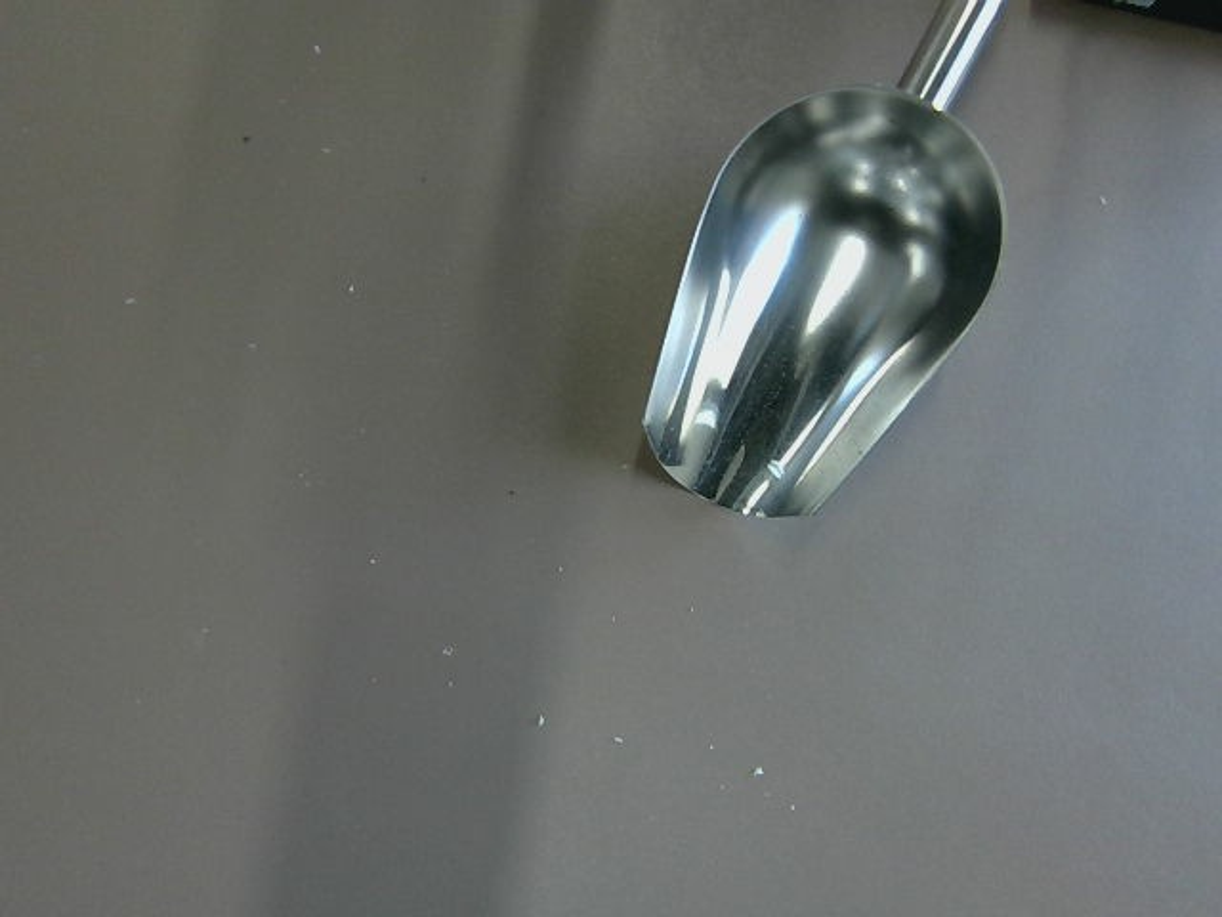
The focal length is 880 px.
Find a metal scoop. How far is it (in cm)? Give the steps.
Pixel: (846, 249)
Edge pixels: (709, 197), (983, 297)
Apparent size = √((983 − 709)² + (297 − 197)²) = 292 px
True size ≈ 9.4 cm
Distance = focal length × true size ÷ apparent size = 880 × 9.4 ÷ 292 = 28.3 cm
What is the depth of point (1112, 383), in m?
0.32
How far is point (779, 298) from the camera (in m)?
0.30
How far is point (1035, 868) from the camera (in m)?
0.31
